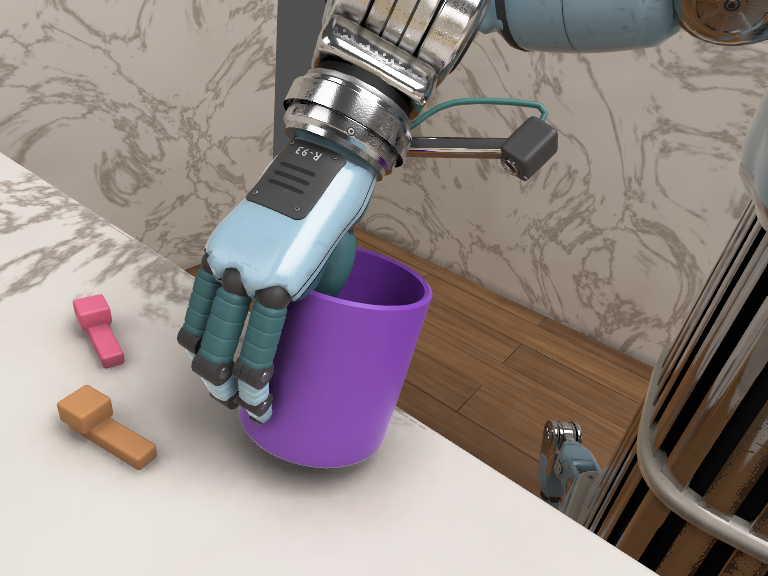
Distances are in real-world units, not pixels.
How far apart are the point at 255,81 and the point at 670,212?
4.344 ft

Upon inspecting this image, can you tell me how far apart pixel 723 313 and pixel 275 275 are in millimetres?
483

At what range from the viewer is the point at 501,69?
65.70 inches

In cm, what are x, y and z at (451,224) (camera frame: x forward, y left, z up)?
(198.4, -25.1, 23.6)

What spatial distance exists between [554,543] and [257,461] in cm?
16.5

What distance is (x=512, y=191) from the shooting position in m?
1.79

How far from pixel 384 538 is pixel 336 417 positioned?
0.220 feet

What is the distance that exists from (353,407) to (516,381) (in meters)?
1.38

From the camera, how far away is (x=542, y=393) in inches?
60.30

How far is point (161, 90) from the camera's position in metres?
1.48

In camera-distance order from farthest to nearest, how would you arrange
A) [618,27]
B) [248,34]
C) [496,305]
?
1. [496,305]
2. [248,34]
3. [618,27]

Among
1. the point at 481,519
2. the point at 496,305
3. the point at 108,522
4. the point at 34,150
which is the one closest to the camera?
the point at 108,522

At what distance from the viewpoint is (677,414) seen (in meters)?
0.56

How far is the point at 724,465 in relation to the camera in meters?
0.51

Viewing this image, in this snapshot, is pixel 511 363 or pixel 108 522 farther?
pixel 511 363

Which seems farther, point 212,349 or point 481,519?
point 481,519

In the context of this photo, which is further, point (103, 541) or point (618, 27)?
point (618, 27)

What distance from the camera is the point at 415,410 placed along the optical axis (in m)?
1.40

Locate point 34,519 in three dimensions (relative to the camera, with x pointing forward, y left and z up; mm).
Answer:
(252, 165, -109)

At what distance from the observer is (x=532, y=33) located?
1.589 feet

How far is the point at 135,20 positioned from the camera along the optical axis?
1341mm

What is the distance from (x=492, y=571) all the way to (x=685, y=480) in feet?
1.25

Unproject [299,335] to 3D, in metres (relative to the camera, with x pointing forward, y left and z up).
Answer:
(0.247, 0.039, -0.022)
